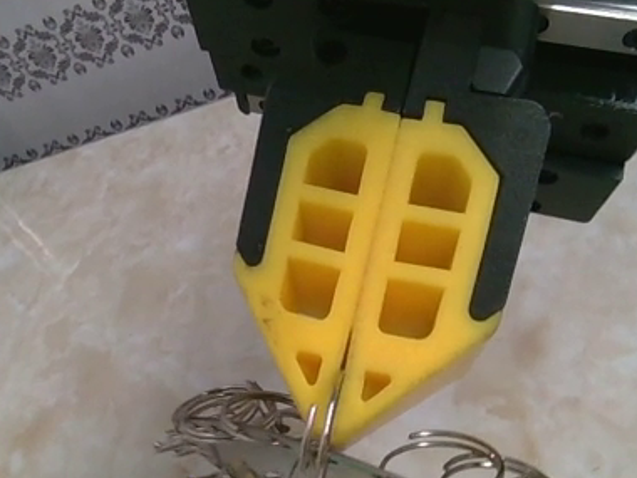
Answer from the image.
Input: is point x=626, y=250 further away than 20 in from cam
(yes/no)
Output: No.
Input: Kindly provide the distance between point x=312, y=218 and point x=490, y=356. Answer in a sentence.
Output: I get 10.6 in.
Input: distance from camera to point x=312, y=218? Answer in a sentence.
Output: Point x=312, y=218 sits about 5.0 in away.
Input: Please report the distance between the lens and point x=490, y=356. Tell me briefly.
Output: Close to 14.5 in.
